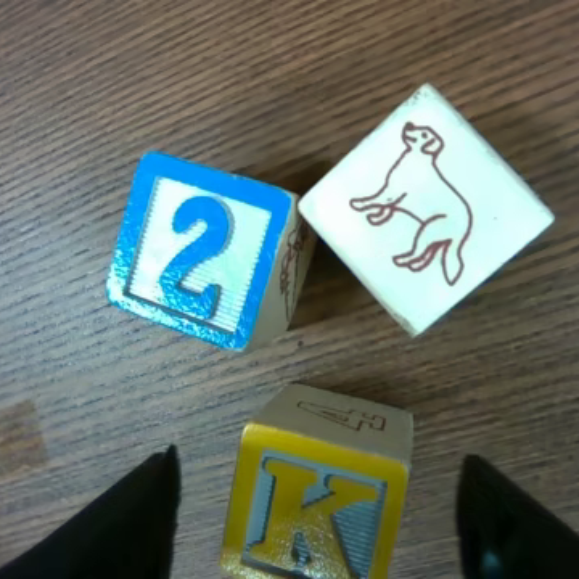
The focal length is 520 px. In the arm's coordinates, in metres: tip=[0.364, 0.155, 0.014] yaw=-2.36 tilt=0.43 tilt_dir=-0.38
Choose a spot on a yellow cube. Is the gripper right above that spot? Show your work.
Yellow cube: pixel (320, 475)
Spot straight below the gripper: (317, 479)
Gap right in the picture ~ 0.001 m
Gap up in the picture ~ 0.003 m
Picture right, in the arm's axes = (cos(yaw), sin(yaw)) = (cos(-2.36), sin(-2.36)) = (-0.710, -0.704)
Picture up, in the arm's axes = (-sin(yaw), cos(yaw)) = (0.704, -0.710)
Move = gap right * picture right + gap up * picture up = 0.001 * (-0.710, -0.704) + 0.003 * (0.704, -0.710) = (0.001, -0.003) m
New position = tip + move = (0.364, 0.155) + (0.001, -0.003) = (0.365, 0.152) m
Length of the move = sqrt(0.001**2 + (-0.003)**2) = 0.003 m
Lined up (within 0.02 m)? 0.003 < 0.02, so yes
